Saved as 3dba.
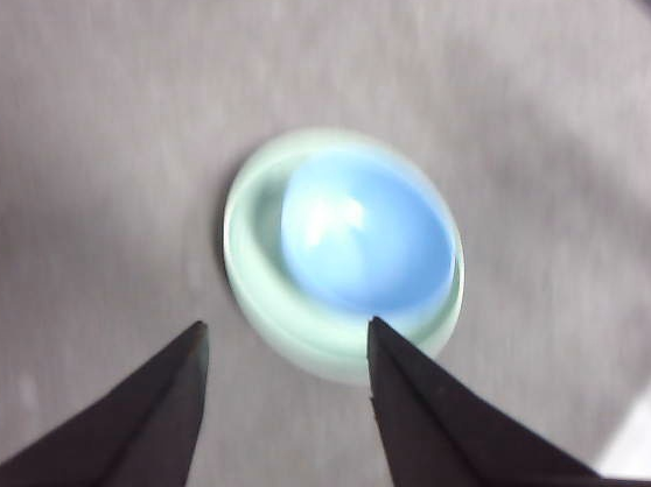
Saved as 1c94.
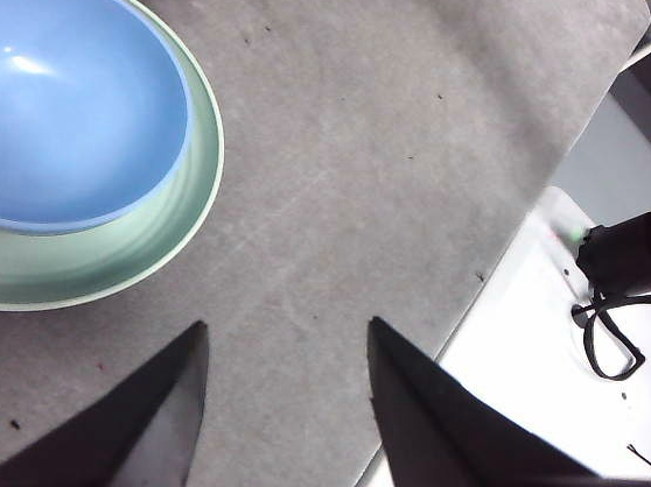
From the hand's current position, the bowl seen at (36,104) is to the left.
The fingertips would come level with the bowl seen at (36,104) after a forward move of 0.186 m.
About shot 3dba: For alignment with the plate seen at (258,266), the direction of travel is left.
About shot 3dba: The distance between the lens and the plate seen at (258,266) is 0.399 m.
